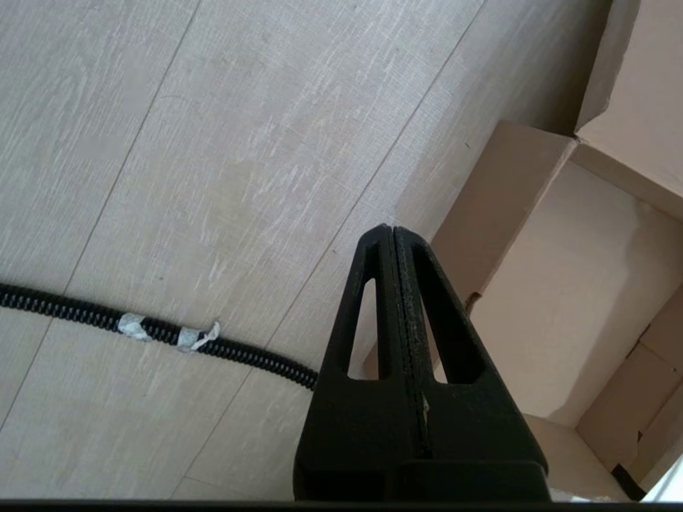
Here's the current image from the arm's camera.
Query: Under 20 centimetres from the camera, the spot at pixel [504, 271]? Return JSON.
Result: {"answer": false}
Query: Along the viewing direction, how far away is the spot at pixel [679, 445] (centimeters)? Return JSON.
Result: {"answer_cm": 49}
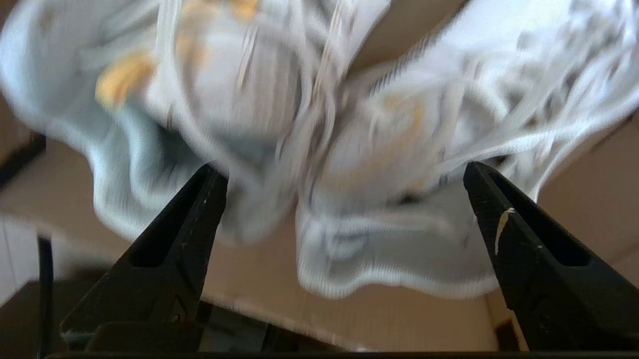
Query: Under 40 centimetres from the camera, the spot at pixel [280, 246]? Return JSON.
Result: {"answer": true}
Query: Along the viewing direction, how far away is the spot at pixel [111, 163] (centimeters)? Return JSON.
Result: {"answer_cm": 13}
